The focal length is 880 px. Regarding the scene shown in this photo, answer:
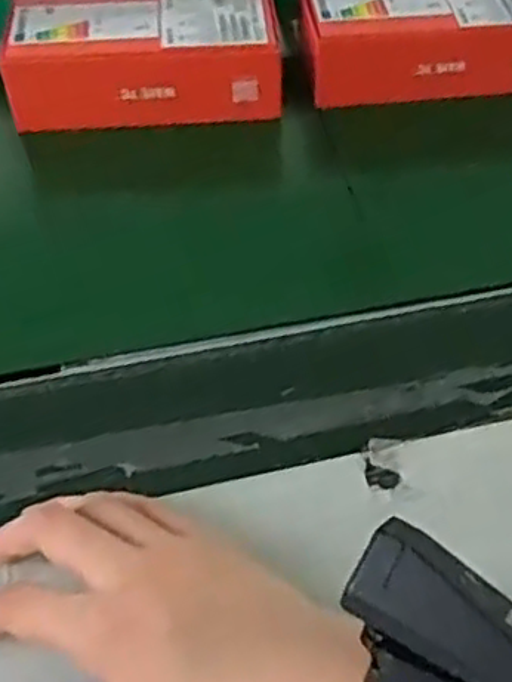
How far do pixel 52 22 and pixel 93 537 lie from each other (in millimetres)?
378

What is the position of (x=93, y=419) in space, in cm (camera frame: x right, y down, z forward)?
(-8.3, 4.0, 46.7)

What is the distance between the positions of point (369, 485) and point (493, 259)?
1.170 ft

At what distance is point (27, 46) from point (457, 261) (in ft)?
1.199

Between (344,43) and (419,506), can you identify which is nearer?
(419,506)

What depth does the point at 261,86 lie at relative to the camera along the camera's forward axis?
0.590m

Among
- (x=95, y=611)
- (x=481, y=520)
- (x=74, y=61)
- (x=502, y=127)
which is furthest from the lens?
(x=502, y=127)

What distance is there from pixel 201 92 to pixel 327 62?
0.090 metres

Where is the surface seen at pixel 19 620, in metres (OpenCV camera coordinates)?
(-0.087, 0.104, 0.347)

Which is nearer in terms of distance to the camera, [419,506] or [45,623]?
[45,623]

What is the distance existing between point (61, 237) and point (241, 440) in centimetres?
29.6

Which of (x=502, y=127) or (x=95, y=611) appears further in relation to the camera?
(x=502, y=127)

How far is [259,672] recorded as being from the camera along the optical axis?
0.329m

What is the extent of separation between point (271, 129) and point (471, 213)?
18.0 cm

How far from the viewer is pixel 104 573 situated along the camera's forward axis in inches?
14.09

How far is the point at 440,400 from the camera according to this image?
44.7cm

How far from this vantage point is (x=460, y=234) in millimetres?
707

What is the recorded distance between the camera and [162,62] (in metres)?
0.580

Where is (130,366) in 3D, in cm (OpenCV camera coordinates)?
(-6.5, 1.3, 47.1)

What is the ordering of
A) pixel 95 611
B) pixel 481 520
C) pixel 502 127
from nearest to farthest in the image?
1. pixel 95 611
2. pixel 481 520
3. pixel 502 127

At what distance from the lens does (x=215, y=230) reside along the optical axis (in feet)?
2.232

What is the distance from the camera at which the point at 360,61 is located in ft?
1.975

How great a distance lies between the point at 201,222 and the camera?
26.75 inches
